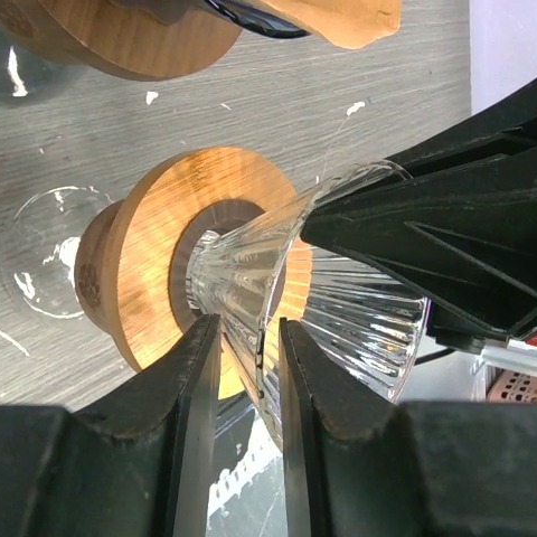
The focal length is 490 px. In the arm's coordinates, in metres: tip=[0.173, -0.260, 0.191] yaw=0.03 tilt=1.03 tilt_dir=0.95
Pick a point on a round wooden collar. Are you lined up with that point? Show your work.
Round wooden collar: pixel (93, 33)
Spot straight below the gripper: (244, 329)
Error right in the image ≈ -0.029 m
Error up in the image ≈ 0.088 m
Image right, in the arm's axes = (cos(yaw), sin(yaw)) = (cos(0.03), sin(0.03)) = (1.000, 0.030)
Image up, in the arm's axes = (-sin(yaw), cos(yaw)) = (-0.030, 1.000)
Move = error right · image right + error up · image up = -0.029 · (1.000, 0.030) + 0.088 · (-0.030, 1.000) = (-0.032, 0.087) m
Goal = tip + move = (0.173, -0.260) + (-0.032, 0.087) = (0.141, -0.173) m
Distance to move = √((-0.032)² + 0.087²) = 0.093 m
Lined up (within 0.02 m)? 0.093 ≥ 0.02, so no
